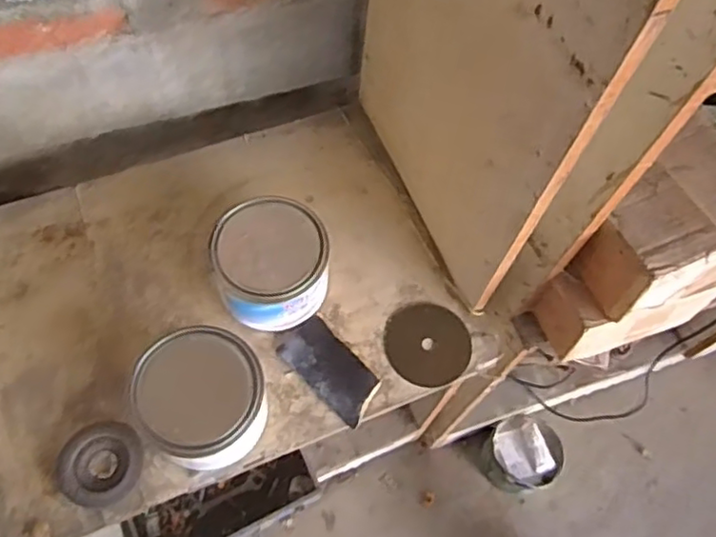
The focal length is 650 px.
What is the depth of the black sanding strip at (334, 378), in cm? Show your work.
Edges: (275, 336), (359, 422)
Real span ≈ 14.2 cm
Span in the image = √((359 − 275)² + (422 − 336)²) = 120 px
Depth = focal length × real span / span in the image = 650 × 14.2 / 120 = 76.9 cm
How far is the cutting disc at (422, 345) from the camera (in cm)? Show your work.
Edges: (383, 344), (471, 344)
Real span ≈ 10.9 cm
Span in the image = 471 − 383 = 88 px
Depth = focal length × real span / span in the image = 650 × 10.9 / 88 = 80.5 cm
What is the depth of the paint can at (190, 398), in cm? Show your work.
Edges: (200, 325), (200, 471)
Real span ≈ 15.6 cm
Span in the image = 471 − 325 = 146 px
Depth = focal length × real span / span in the image = 650 × 15.6 / 146 = 69.5 cm
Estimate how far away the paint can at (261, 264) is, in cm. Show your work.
Edges: (268, 196), (268, 332)
Real span ≈ 16.0 cm
Span in the image = 332 − 196 = 136 px
Depth = focal length × real span / span in the image = 650 × 16.0 / 136 = 76.5 cm
